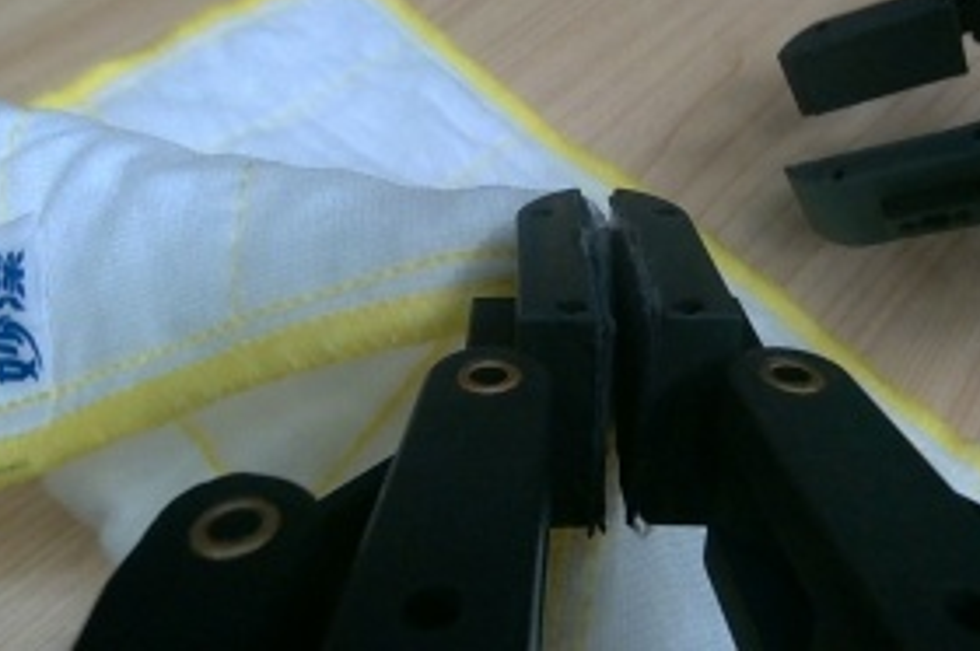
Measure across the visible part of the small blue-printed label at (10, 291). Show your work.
Physical size: about 2.7 cm
Opposite edges: (3, 227), (20, 384)
Size in the image = sqrt((20 - 3)^2 + (384 - 227)^2) = 158 px
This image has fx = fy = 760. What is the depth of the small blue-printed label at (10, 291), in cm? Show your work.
Distance from the camera = focal length * physical size / size in the image = 760 * 2.7 / 158 = 13.0 cm
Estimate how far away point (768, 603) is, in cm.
6.6
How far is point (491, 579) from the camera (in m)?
0.050
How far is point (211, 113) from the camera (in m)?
0.201
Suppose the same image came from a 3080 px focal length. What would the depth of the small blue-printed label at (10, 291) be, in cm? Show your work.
Distance from the camera = focal length * physical size / size in the image = 3080 * 2.7 / 158 = 52.6 cm
